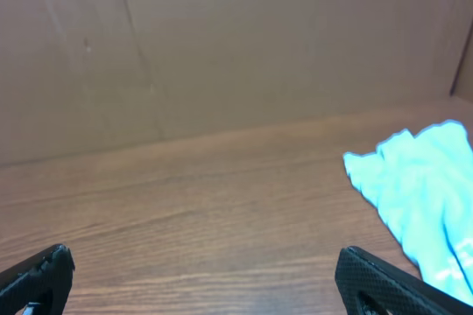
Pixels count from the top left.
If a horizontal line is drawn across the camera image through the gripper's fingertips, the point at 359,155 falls above it.
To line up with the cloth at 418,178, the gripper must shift right.
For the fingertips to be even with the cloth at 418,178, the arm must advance 293 millimeters.
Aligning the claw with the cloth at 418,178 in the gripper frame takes 312 millimeters right and 131 millimeters down.
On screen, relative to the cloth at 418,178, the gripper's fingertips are lower.
